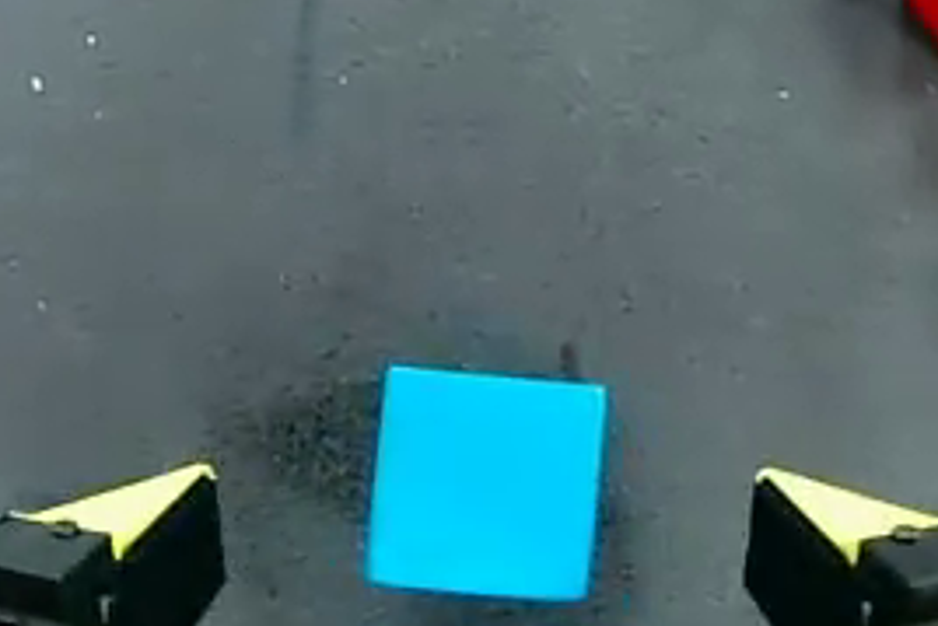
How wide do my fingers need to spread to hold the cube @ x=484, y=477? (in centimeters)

3.1 cm

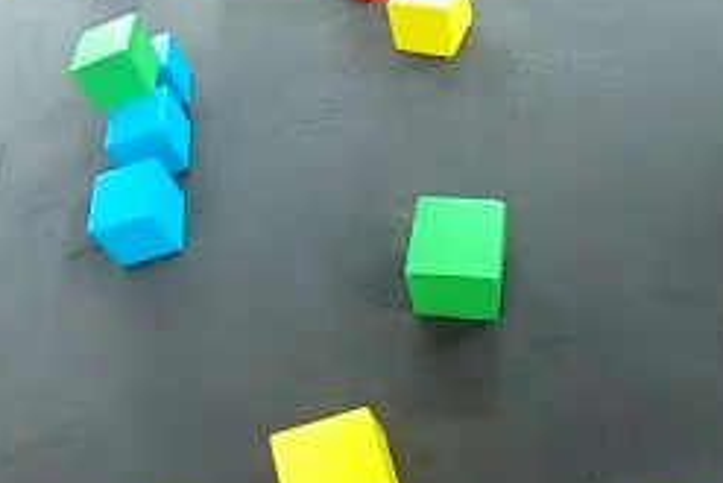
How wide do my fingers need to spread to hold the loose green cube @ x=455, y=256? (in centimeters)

3.1 cm

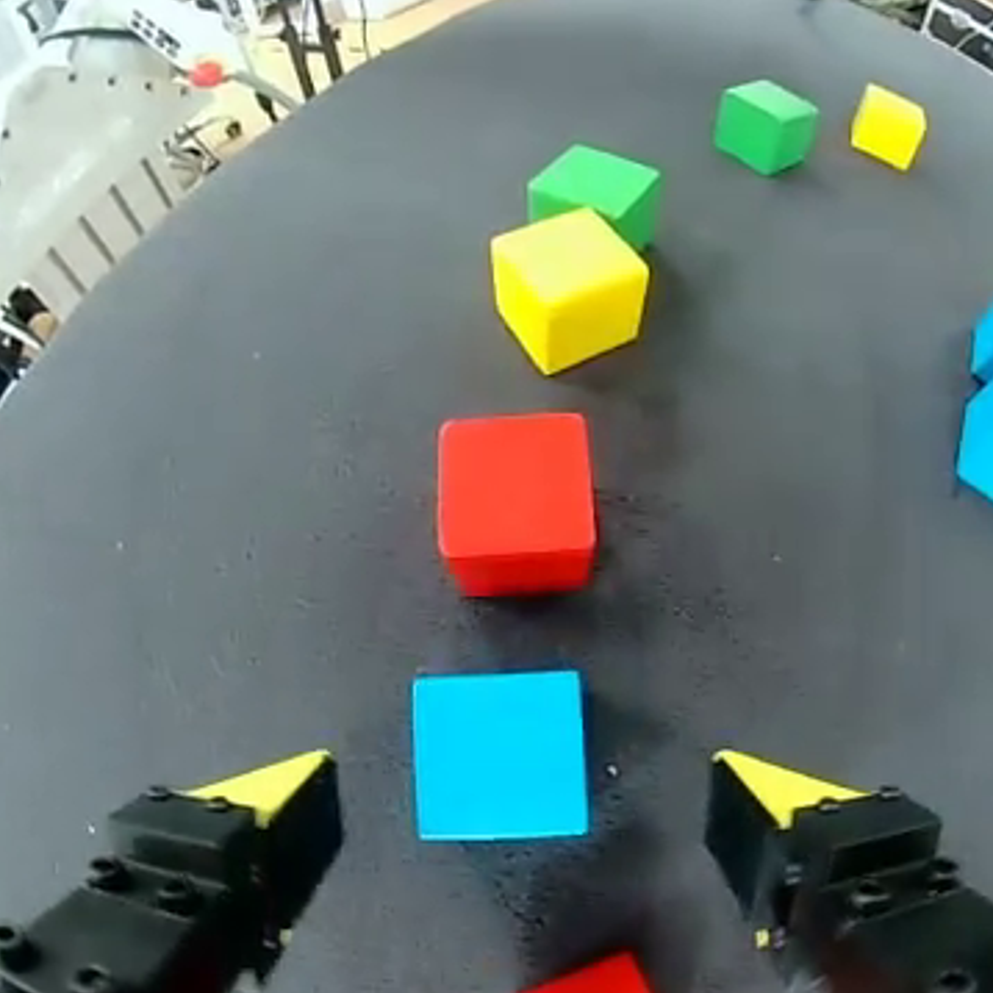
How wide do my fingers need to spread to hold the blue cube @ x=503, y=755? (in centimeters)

3.1 cm

